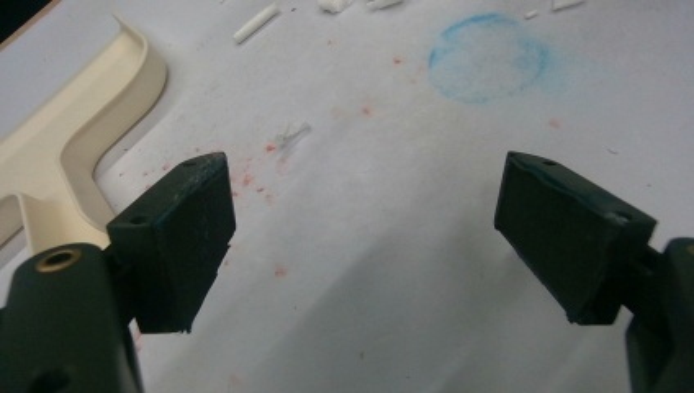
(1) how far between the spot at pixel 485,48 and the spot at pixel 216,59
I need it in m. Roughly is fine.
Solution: 0.14 metres
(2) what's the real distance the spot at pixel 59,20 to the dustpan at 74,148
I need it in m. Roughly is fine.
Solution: 0.22 metres
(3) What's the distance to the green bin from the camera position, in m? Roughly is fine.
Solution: can't see any green bin
